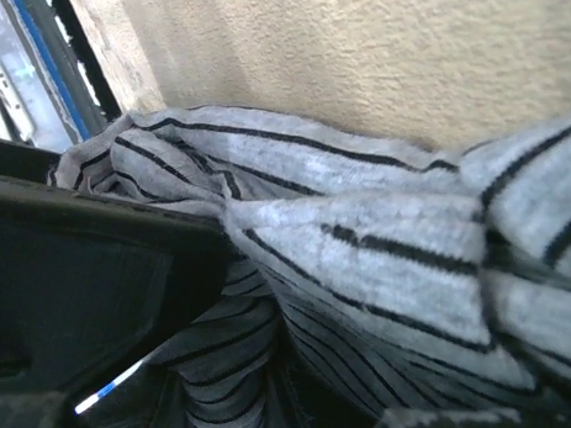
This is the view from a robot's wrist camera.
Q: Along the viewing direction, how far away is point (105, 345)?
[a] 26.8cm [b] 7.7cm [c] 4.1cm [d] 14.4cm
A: b
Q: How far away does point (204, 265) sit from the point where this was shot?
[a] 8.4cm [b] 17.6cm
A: a
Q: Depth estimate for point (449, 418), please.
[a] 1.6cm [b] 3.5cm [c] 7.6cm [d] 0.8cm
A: b
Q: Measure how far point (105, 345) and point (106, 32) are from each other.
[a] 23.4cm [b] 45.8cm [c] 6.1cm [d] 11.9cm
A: d
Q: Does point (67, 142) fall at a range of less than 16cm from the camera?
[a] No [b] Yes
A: a
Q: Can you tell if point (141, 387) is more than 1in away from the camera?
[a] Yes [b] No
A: a
